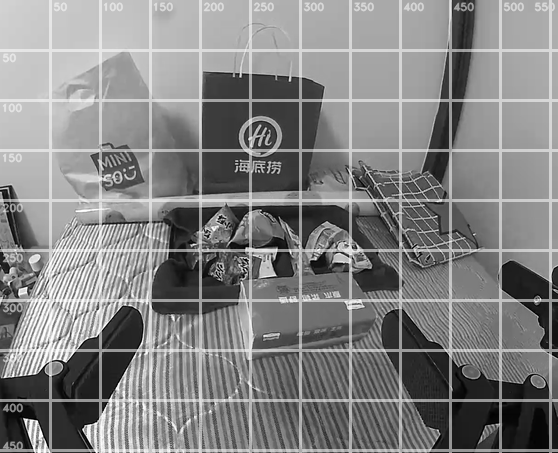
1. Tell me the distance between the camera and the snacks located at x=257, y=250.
Approx. 17.9 in.
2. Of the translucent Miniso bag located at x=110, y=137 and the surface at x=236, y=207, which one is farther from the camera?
The surface at x=236, y=207.
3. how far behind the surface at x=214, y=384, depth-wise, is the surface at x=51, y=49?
Approx. 4.5 in.
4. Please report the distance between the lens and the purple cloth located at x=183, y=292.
Approx. 13.3 in.
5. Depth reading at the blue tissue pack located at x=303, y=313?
Approx. 12.1 in.
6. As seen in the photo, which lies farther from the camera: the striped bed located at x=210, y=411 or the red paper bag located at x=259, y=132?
The red paper bag.
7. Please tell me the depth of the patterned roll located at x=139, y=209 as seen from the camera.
Approx. 18.9 in.
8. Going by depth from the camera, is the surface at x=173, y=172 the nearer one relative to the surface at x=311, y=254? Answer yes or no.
No.
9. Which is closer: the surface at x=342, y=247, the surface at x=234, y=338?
The surface at x=234, y=338.
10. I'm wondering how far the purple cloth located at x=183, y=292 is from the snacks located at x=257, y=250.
Approx. 6.0 in.
